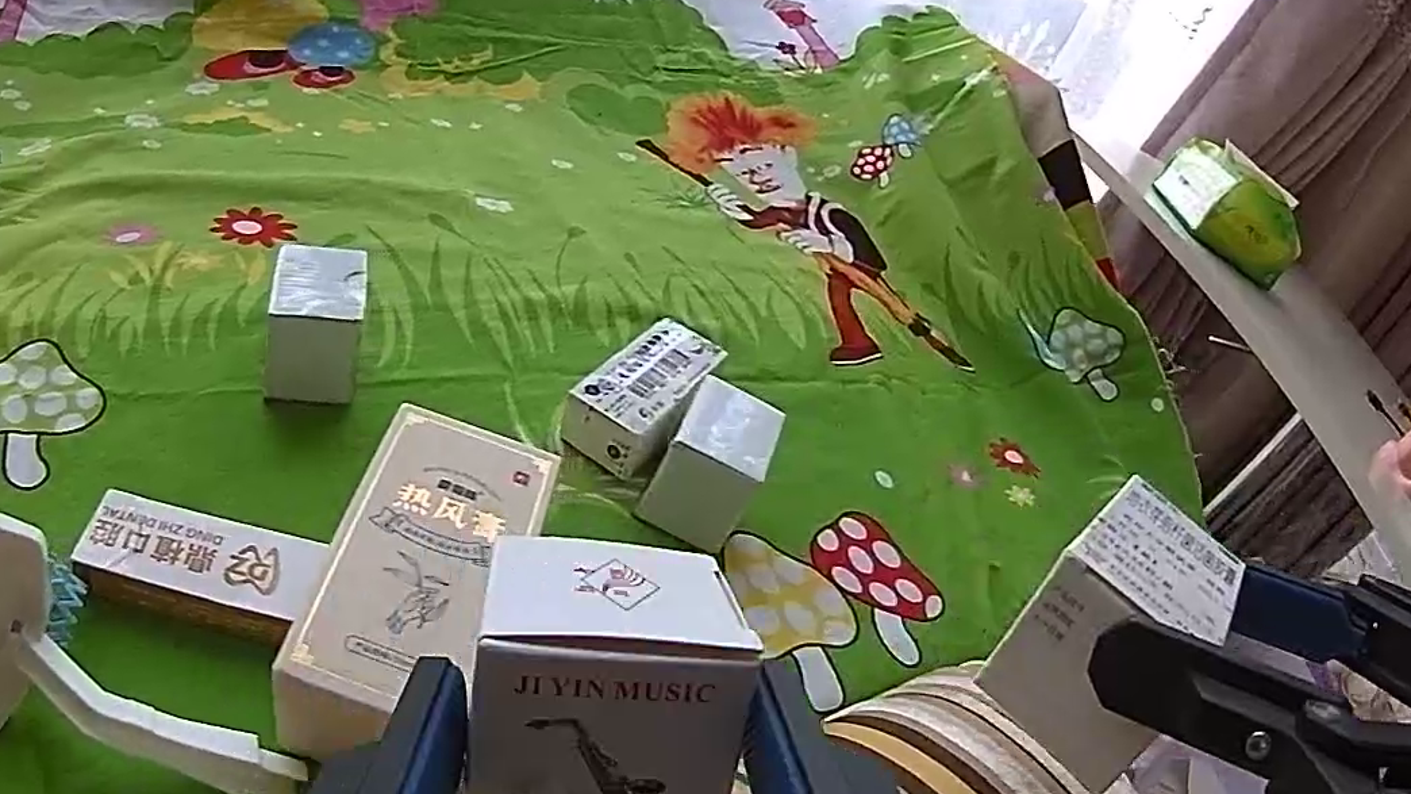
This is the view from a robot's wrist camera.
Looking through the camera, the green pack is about 22 inches away.
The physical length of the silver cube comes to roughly 2 inches.
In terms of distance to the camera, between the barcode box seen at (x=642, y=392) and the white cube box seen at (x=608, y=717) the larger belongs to the barcode box.
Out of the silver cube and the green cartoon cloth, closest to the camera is the silver cube.
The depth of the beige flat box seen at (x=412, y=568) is 8 inches.
